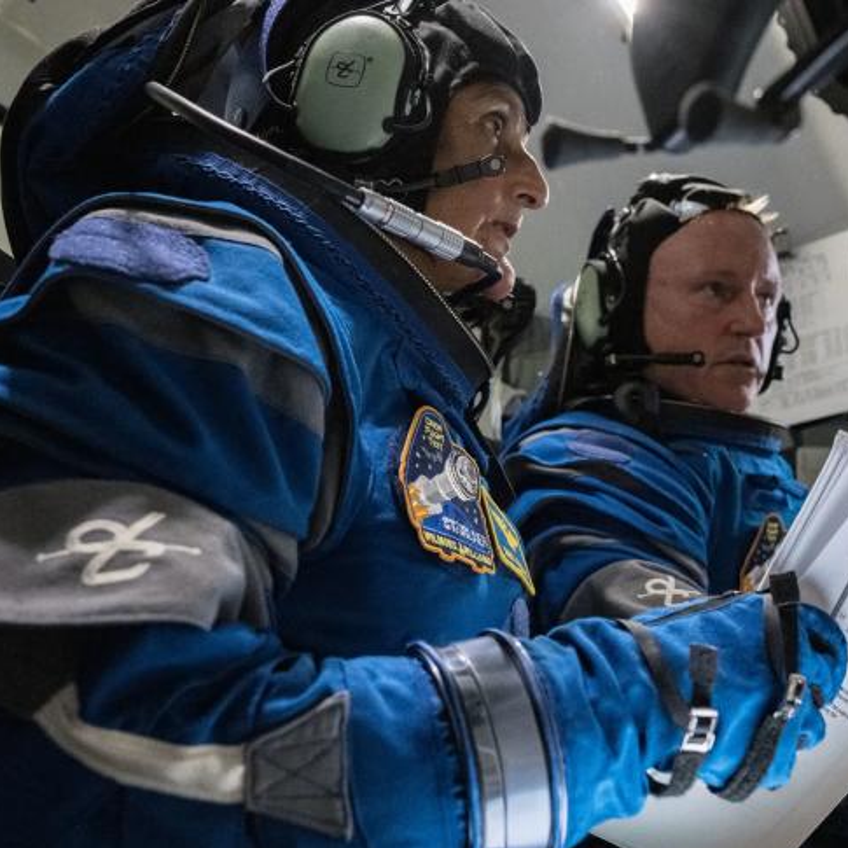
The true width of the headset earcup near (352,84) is 9 centimetres.
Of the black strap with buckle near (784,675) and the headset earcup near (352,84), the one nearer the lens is the black strap with buckle.
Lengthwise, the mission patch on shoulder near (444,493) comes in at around 12 centimetres.
